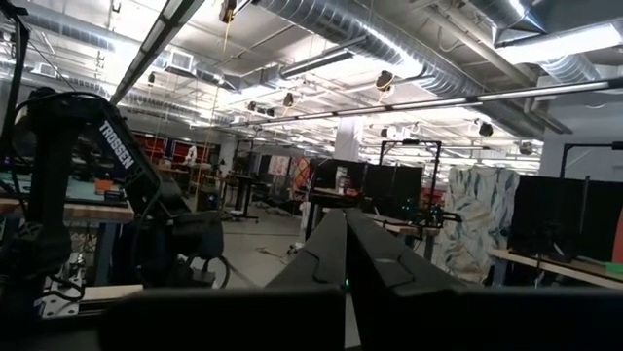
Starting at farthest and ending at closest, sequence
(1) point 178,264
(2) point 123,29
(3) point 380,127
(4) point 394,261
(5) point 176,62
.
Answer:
1. (3) point 380,127
2. (5) point 176,62
3. (2) point 123,29
4. (1) point 178,264
5. (4) point 394,261

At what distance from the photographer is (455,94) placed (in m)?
4.12

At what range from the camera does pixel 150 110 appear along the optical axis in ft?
17.20

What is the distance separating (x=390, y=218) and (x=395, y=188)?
0.47m

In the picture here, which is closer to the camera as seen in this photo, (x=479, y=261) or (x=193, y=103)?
(x=479, y=261)

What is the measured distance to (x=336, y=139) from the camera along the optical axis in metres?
5.47

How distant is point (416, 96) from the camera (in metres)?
4.95

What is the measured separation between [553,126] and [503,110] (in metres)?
0.74

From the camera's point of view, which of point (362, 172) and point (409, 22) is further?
point (362, 172)

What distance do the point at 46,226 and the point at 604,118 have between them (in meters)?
5.59

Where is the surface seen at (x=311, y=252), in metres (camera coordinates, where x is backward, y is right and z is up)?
(-0.076, 0.000, -0.019)

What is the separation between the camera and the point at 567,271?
2.33 metres

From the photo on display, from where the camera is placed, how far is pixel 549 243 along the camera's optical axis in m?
2.81

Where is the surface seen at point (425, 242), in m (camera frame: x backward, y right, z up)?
(-3.631, 1.326, -0.791)

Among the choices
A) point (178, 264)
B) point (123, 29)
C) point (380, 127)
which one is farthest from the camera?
point (380, 127)

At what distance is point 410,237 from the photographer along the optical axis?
11.341 ft

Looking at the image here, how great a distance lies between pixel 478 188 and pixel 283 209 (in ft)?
10.00

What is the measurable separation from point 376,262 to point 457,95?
4584mm

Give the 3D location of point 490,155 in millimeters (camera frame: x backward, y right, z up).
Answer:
(-4903, 2800, 281)

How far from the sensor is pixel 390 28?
3.13 metres

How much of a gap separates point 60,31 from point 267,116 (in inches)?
118.07

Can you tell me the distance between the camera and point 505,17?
2.39 meters

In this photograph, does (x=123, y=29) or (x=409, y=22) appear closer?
(x=409, y=22)
